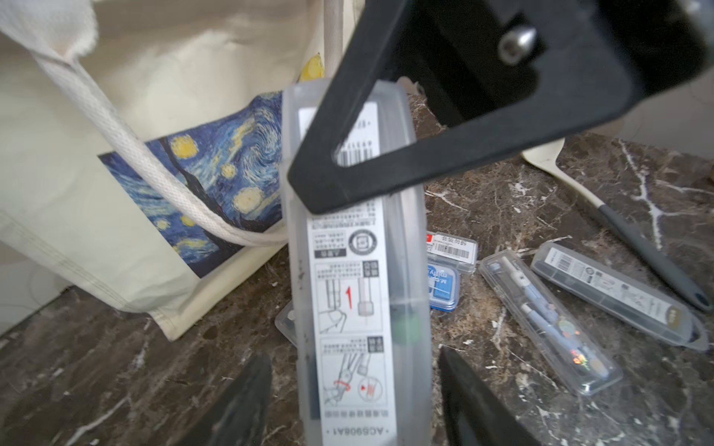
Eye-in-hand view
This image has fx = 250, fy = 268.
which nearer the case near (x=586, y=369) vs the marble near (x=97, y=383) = case
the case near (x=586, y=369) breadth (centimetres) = 4.8
